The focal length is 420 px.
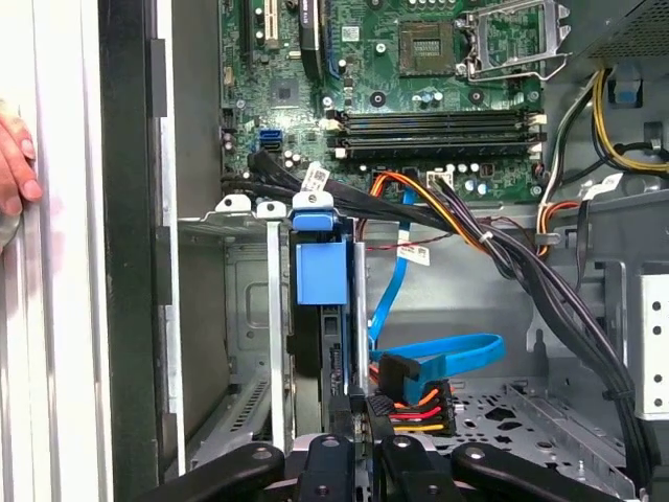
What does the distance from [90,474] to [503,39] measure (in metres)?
0.483

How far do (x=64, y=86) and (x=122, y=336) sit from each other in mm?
286

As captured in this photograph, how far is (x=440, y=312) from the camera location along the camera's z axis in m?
0.336

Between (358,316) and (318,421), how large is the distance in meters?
0.050

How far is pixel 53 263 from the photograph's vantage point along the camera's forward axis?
343 millimetres

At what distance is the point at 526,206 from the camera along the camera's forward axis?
323 millimetres

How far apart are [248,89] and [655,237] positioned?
0.921 feet

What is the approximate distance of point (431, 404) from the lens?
181mm

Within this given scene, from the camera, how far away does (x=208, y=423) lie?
0.239 metres

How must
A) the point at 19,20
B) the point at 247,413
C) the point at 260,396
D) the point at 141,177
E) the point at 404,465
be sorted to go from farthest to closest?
the point at 19,20, the point at 260,396, the point at 247,413, the point at 141,177, the point at 404,465

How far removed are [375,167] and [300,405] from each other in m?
0.190

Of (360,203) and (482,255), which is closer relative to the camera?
(360,203)

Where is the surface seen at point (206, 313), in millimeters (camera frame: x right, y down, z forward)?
(-83, 38, 273)

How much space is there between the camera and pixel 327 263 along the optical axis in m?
0.178

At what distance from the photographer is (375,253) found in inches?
13.21

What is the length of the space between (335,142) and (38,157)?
0.251 metres

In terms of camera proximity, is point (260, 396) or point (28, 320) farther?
point (28, 320)

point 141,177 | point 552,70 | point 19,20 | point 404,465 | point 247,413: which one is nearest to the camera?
point 404,465

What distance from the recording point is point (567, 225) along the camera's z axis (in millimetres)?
281

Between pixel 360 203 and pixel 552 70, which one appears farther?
pixel 552 70

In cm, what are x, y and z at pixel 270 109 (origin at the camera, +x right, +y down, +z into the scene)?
(-4.8, -11.3, 31.9)

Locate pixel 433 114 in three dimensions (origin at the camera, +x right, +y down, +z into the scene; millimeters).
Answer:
(76, -106, 310)

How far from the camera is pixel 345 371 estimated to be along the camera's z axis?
185 mm
